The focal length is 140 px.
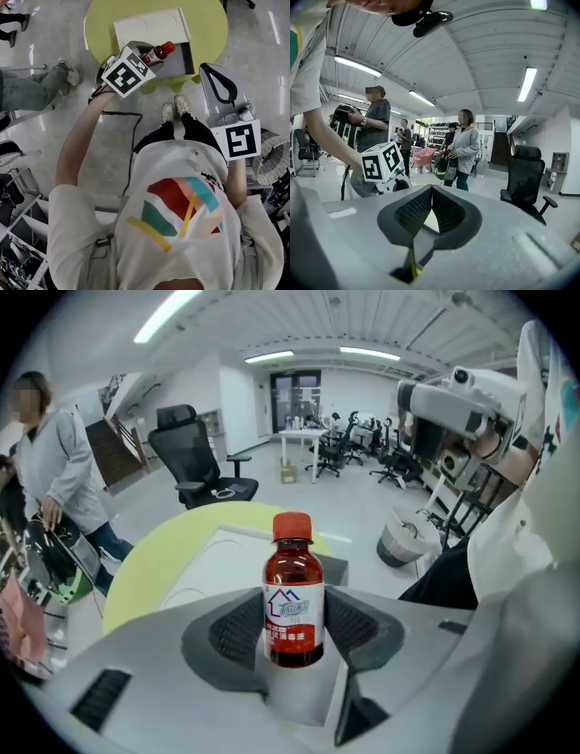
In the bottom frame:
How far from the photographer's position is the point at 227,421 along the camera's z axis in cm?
287.5

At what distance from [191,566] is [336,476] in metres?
2.431

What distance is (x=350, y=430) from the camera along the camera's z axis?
77.06 inches

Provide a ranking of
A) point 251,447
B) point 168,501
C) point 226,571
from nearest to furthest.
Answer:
1. point 226,571
2. point 168,501
3. point 251,447

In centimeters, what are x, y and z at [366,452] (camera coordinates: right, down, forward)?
(205.4, -188.7, 327.9)

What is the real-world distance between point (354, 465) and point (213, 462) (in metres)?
2.700

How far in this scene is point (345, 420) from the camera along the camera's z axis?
369.5 centimetres

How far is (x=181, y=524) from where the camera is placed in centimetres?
40.1

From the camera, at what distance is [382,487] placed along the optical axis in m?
2.017

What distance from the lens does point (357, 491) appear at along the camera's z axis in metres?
1.904

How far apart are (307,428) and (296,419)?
0.300 meters

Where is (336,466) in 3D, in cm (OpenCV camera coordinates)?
(87.9, -106.0, 248.0)

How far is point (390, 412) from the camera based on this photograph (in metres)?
3.077

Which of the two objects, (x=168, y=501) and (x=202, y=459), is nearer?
(x=202, y=459)

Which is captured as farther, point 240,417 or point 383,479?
point 240,417

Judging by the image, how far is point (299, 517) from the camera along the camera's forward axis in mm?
91

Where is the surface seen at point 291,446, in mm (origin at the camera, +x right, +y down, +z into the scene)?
(23, -2334, 3975)

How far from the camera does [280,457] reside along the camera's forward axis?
3215 millimetres

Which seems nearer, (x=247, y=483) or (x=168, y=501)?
(x=247, y=483)

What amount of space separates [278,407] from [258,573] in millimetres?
5890

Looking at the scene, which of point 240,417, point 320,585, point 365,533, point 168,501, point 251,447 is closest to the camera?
point 320,585

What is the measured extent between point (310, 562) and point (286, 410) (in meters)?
5.802

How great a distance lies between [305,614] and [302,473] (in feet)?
8.241
